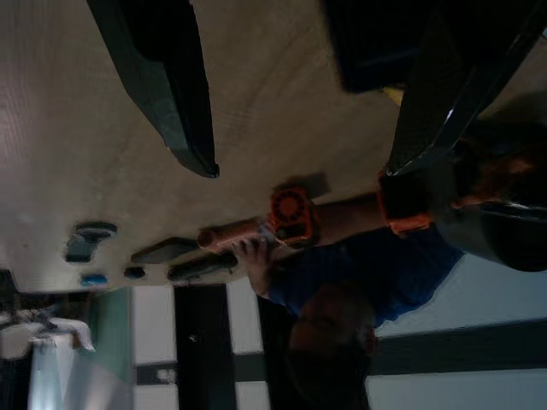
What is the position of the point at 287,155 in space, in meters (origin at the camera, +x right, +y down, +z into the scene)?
(0.014, -0.073, 0.429)

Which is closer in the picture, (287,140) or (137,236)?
(287,140)

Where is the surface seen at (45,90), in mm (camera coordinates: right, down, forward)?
(-185, -99, 270)

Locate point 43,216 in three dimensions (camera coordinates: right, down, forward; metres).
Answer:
(-0.341, 0.004, 0.495)

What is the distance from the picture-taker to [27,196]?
431 millimetres

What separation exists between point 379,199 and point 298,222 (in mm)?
134

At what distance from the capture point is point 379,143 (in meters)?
0.432

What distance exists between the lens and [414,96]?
0.092m

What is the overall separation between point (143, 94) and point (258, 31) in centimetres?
20.8

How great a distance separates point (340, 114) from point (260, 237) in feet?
1.392

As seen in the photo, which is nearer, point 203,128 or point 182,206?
point 203,128

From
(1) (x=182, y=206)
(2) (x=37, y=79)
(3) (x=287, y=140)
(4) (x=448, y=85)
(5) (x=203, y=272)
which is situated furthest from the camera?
(5) (x=203, y=272)

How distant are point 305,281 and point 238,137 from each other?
0.540m

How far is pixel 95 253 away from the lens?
69.2 cm

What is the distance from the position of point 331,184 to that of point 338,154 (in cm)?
9.2

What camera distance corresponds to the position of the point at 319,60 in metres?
0.283

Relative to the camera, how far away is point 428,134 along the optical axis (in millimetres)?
86

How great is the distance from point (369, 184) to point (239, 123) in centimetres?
28.1

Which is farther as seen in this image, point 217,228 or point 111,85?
point 217,228

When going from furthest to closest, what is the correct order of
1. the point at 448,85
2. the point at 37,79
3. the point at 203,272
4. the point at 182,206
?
the point at 203,272 → the point at 182,206 → the point at 37,79 → the point at 448,85

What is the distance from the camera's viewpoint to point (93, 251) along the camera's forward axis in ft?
2.049

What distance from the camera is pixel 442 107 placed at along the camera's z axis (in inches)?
3.05

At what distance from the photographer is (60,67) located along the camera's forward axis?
0.251m
